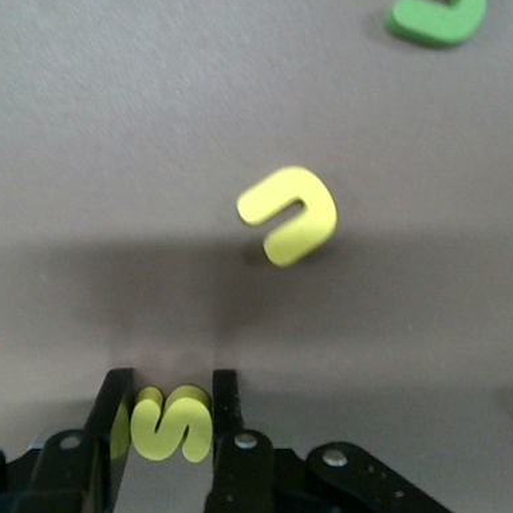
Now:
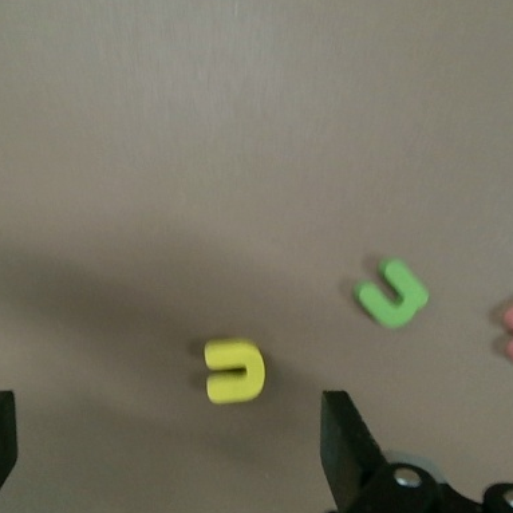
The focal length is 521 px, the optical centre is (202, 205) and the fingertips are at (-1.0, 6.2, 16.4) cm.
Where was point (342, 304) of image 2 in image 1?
[380, 50]
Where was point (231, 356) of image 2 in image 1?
[274, 196]
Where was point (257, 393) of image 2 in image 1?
[333, 221]
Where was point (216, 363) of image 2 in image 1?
[260, 215]
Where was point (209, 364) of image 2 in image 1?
[252, 221]
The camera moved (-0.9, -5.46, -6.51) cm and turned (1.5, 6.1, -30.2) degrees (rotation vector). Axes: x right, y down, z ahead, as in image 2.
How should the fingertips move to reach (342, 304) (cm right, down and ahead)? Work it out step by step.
Match in image 1: (380, 50)
Lens distortion: small
Without the rotation = (380, 50) rotated by (-1.5, -6.1, 30.2) degrees = (369, 161)
Shift in y = 161 − 304 = -143 px
Pixels from centre = 161 − 205 = -44 px
Depth = (focal length × move down − pixels from centre × move ahead) / shift = (521 × (-5.46) − (-44) × (-6.51)) / (-143) = (-2844.66 − 286.44) / (-143) = -3131.1 / (-143) = 21.9 cm
Right of the camera = (x − centre x) × depth / focal length = (342 − 202) × 21.9 / 521 = 5.9 cm
Down from the camera = (y − centre y) × depth / focal length = (304 − 205) × 21.9 / 521 = 4.2 cm
Offset = (right, down, depth) − fingertips = (5.9, 4.2, 21.9) − (-1.0, 6.2, 16.4) = (6.9, -2.0, 5.5) cm
Is that point where the fingertips would close? no
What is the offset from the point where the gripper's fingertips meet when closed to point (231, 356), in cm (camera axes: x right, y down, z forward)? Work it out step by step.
Match in image 1: (274, 196)
Lens distortion: small
Without the rotation = (274, 196) rotated by (-1.5, -6.1, 30.2) degrees = (212, 232)
Shift in y = 232 − 356 = -124 px
Pixels from centre = 232 − 205 = 27 px
Depth = (focal length × move down − pixels from centre × move ahead) / shift = (521 × (-5.46) − 27 × (-6.51)) / (-124) = (-2844.66 − (-175.77)) / (-124) = -2668.89 / (-124) = 21.5 cm
Right of the camera = (x − centre x) × depth / focal length = (231 − 202) × 21.5 / 521 = 1.2 cm
Down from the camera = (y − centre y) × depth / focal length = (356 − 205) × 21.5 / 521 = 6.2 cm
Offset = (right, down, depth) − fingertips = (1.2, 6.2, 21.5) − (-1.0, 6.2, 16.4) = (2.2, 0.0, 5.1) cm
Is that point where the fingertips would close? no
